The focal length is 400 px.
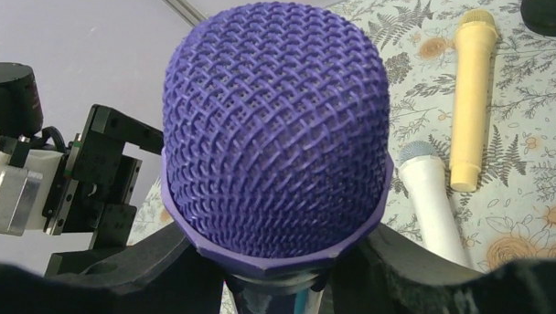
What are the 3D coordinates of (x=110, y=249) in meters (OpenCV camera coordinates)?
(-0.145, 0.080, 0.343)

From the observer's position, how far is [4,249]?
734 millimetres

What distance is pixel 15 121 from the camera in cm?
31.8

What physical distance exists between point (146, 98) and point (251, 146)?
0.93 m

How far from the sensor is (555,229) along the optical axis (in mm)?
344

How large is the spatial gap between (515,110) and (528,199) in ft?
0.35

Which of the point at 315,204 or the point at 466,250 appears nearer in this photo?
the point at 315,204

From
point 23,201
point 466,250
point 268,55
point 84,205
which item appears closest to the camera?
point 268,55

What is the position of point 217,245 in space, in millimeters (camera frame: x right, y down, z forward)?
(-12, 17, 78)

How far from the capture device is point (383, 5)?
67.9 cm

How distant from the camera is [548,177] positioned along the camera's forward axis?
0.37 m

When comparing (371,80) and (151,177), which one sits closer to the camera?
(371,80)

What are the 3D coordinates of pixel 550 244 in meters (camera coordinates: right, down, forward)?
(0.236, 0.075, 0.341)

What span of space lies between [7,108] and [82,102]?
564 mm

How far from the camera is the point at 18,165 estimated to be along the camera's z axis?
9.85 inches

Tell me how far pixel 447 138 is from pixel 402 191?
0.267 ft

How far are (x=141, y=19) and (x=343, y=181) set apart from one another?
976 millimetres

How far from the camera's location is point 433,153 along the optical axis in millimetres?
417

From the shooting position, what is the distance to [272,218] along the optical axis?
6.8 cm

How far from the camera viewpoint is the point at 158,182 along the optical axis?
885mm

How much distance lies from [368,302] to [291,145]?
0.107ft

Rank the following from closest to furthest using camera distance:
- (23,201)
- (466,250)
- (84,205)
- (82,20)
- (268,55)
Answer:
1. (268,55)
2. (23,201)
3. (84,205)
4. (466,250)
5. (82,20)

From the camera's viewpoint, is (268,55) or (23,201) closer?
(268,55)
